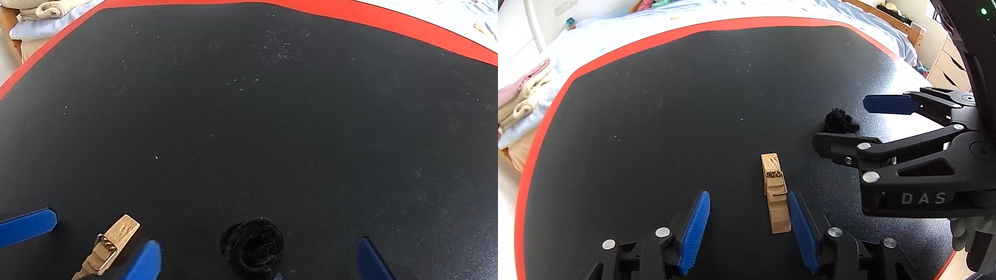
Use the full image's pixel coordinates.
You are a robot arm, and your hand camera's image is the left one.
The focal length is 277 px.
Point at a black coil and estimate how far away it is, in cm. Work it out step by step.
Location: (254, 252)
Endpoints: (240, 222), (270, 275)
Apparent size = sqrt((270 - 240)^2 + (275 - 222)^2) = 61 px
Actual size: about 2.6 cm
Distance from the camera = focal length * actual size / apparent size = 277 * 2.6 / 61 = 11.8 cm
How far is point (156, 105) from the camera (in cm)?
19.5
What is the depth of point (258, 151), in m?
0.166
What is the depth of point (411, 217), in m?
0.135
